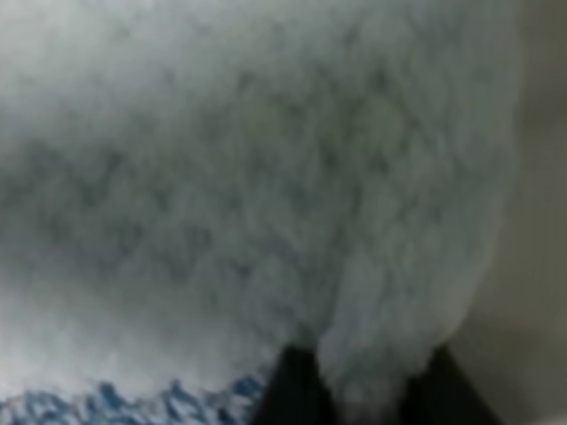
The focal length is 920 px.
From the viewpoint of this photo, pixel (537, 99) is 9.9 centimeters away.
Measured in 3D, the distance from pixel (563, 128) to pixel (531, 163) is 0.5 centimeters.
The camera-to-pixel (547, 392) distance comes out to 10.9 centimeters.
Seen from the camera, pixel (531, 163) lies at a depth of 10.1 centimeters.
